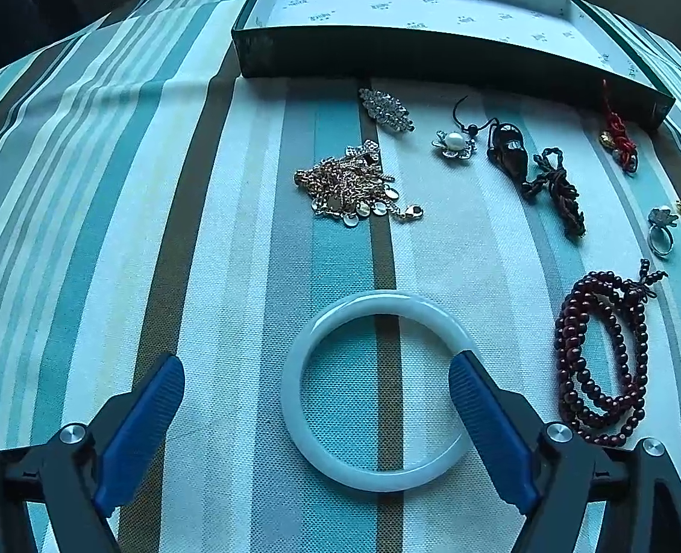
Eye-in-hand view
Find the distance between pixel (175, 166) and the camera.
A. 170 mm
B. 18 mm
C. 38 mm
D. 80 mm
A
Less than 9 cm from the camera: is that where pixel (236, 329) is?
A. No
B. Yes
A
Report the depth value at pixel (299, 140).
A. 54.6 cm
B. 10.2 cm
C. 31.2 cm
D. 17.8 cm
D
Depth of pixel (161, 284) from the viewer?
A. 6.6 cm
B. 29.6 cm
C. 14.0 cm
C
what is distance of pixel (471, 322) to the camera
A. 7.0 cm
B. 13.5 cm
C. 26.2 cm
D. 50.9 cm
B
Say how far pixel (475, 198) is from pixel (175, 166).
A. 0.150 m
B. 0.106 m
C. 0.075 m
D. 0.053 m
A
